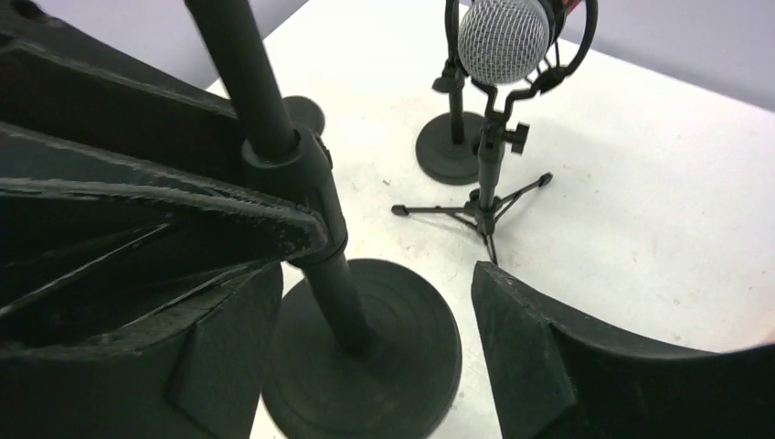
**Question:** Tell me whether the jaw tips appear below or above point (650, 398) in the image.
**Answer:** Above

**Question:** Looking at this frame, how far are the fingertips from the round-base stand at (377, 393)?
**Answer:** 9 cm

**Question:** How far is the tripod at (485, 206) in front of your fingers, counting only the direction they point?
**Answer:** 19 cm

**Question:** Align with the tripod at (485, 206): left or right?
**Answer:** Right

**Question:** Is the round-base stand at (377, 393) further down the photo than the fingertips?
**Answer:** Yes

